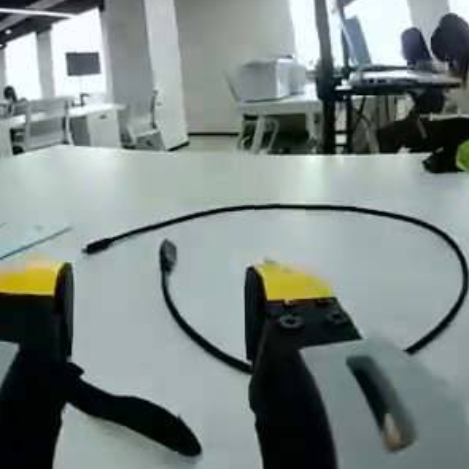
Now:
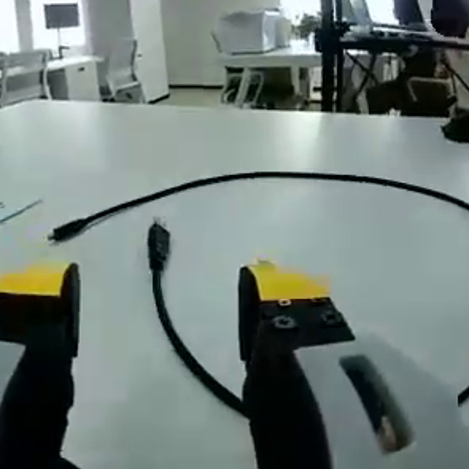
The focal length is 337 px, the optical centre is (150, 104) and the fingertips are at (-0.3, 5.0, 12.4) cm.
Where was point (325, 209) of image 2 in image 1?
[319, 235]
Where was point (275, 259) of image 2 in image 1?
[280, 261]
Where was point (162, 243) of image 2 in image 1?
[170, 253]
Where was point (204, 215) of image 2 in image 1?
[211, 238]
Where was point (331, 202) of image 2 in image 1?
[324, 230]
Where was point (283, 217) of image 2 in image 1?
[282, 241]
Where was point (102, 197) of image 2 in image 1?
[124, 224]
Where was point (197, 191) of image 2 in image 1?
[206, 219]
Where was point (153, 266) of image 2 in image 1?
[162, 271]
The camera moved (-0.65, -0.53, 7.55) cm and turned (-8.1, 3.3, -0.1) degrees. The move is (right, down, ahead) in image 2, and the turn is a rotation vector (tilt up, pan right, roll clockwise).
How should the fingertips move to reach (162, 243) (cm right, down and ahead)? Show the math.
In image 1: (170, 253)
Lens distortion: too large to triangulate
Estimated depth ≈ 23.7 cm
Right of the camera ≈ 0.9 cm
Down from the camera ≈ 10.5 cm
Offset = (right, down, depth) - fingertips = (0.9, 10.5, 23.7) - (-0.3, 5.0, 12.4) = (1.2, 5.5, 11.3) cm
Would closing now pinch that exact spot? no
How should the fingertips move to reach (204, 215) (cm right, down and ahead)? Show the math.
In image 1: (211, 238)
Lens distortion: too large to triangulate
Estimated depth ≈ 29.0 cm
Right of the camera ≈ 4.8 cm
Down from the camera ≈ 10.1 cm
Offset = (right, down, depth) - fingertips = (4.8, 10.1, 29.0) - (-0.3, 5.0, 12.4) = (5.1, 5.1, 16.6) cm
Would closing now pinch that exact spot? no
